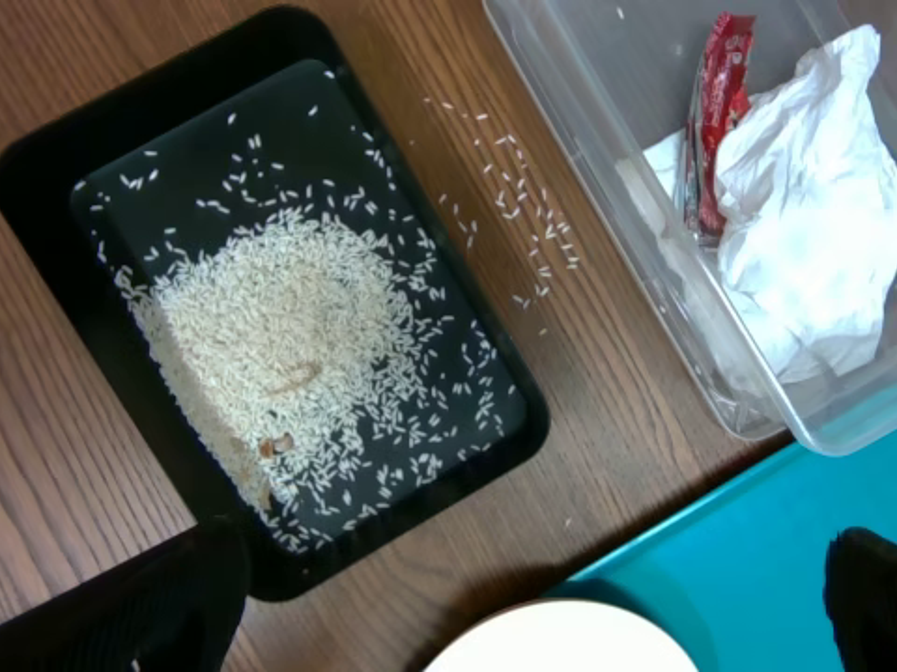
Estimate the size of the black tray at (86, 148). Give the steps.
True size: about 28.6 cm
Edges: (140, 79), (406, 529)
Size in the image = sqrt((406 - 140)^2 + (529 - 79)^2) = 523 px
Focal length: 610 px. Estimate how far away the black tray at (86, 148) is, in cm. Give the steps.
Depth = focal length * true size / size in the image = 610 * 28.6 / 523 = 33.4 cm
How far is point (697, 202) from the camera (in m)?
0.35
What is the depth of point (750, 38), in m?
0.35
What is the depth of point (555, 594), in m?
0.36
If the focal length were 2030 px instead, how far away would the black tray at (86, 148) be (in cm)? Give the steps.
Depth = focal length * true size / size in the image = 2030 * 28.6 / 523 = 111.0 cm
